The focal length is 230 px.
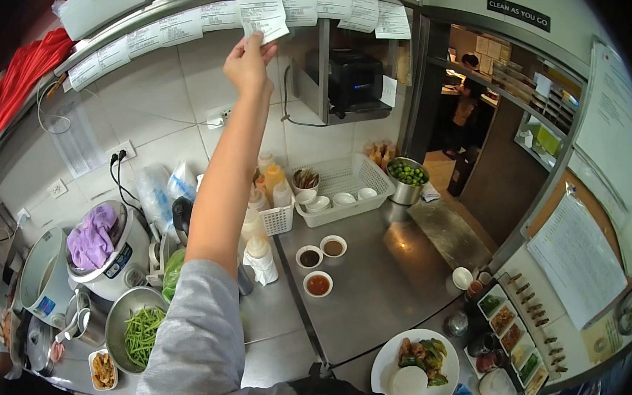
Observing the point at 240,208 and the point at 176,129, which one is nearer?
the point at 240,208

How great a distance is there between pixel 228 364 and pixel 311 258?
0.557 m

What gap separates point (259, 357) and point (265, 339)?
59 millimetres

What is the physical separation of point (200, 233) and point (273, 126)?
2.014 feet

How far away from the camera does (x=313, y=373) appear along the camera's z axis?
0.247 m

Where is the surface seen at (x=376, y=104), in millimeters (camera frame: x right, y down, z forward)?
(160, -249, 562)

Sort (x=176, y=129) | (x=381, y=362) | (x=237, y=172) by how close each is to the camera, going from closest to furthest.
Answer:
(x=237, y=172) < (x=381, y=362) < (x=176, y=129)

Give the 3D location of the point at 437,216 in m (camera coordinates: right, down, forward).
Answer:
(0.510, 0.070, 0.868)

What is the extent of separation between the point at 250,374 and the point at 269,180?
60.1 centimetres

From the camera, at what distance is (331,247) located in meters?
0.747

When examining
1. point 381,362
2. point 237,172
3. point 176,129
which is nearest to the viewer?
point 237,172

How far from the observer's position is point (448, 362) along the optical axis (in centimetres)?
42.8

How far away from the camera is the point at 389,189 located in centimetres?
86.8

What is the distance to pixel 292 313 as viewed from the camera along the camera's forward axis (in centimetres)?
60.1

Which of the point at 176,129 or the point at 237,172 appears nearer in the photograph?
the point at 237,172

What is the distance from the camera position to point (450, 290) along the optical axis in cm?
64.1

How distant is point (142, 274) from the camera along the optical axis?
565 millimetres

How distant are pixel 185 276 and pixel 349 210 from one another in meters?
0.676

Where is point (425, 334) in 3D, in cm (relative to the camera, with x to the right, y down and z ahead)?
(30.8, 36.9, 49.8)

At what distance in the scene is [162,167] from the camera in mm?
691

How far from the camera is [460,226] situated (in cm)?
81.8

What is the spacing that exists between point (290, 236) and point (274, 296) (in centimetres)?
24.9
